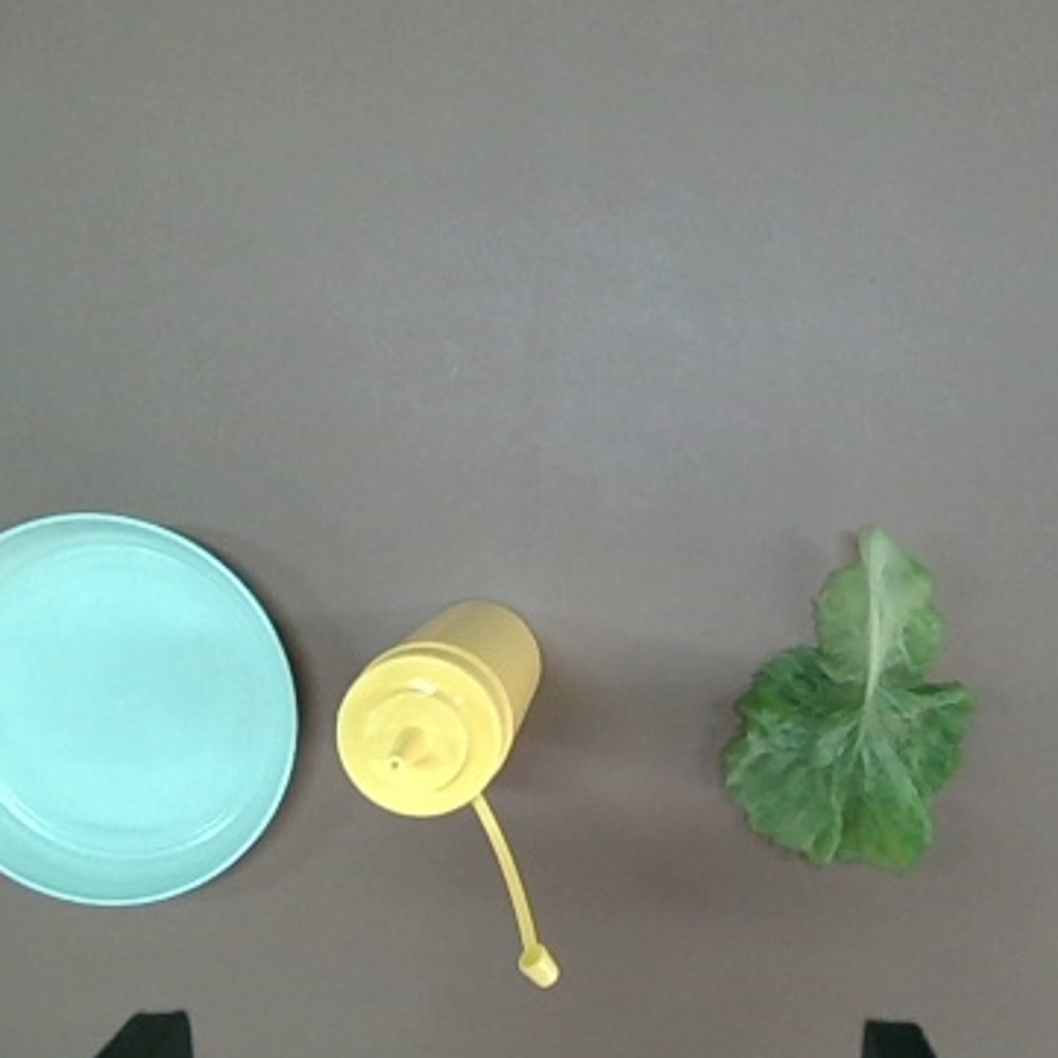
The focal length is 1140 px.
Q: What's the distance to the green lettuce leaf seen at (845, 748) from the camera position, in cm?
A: ~56.4 centimeters.
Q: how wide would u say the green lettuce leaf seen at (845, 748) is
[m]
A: ~0.104 meters.
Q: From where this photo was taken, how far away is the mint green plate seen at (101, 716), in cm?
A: ~57.8 centimeters.
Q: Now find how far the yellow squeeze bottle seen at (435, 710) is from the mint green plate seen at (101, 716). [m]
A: ~0.264 meters.
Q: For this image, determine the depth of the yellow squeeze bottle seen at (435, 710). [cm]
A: ~40.5 centimeters.
